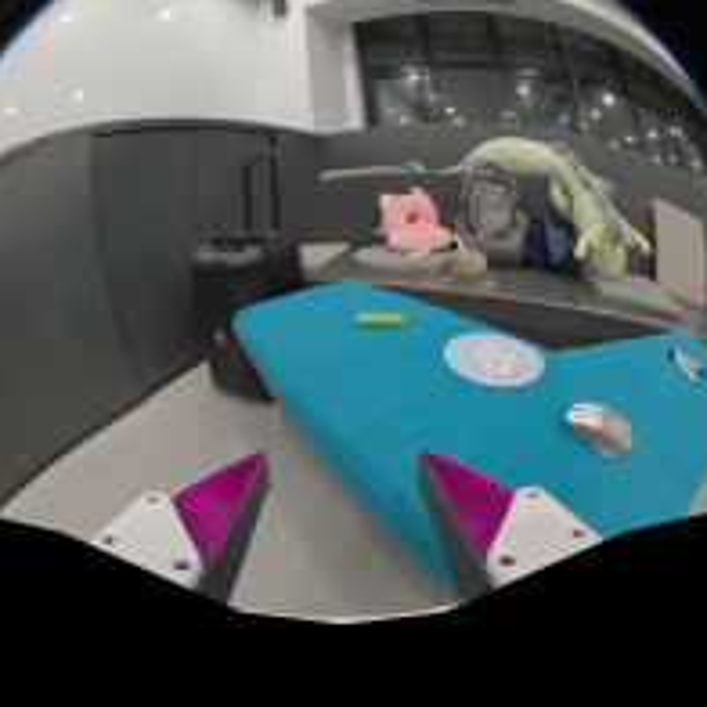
the teal worktop at <409, 387> further than 0.28 meters from cam
[A] No
[B] Yes
-> [B]
the round white disc at <492, 358> further than 0.28 meters from cam
[A] No
[B] Yes
-> [B]
the spot at <106, 315> further than 0.5 meters from cam
[A] Yes
[B] No
-> [A]
the mouse at <596, 427> further than 0.7 meters from cam
[A] Yes
[B] No
-> [B]
the spot at <366, 423> further than 0.9 meters from cam
[A] No
[B] Yes
-> [A]
the spot at <261, 225> further than 4 meters from cam
[A] Yes
[B] No
-> [B]
Please tell me the depth of the spot at <586, 488> as seen from the camera.
[A] 0.15 meters
[B] 0.49 meters
[C] 0.87 meters
[D] 0.27 meters
-> [D]
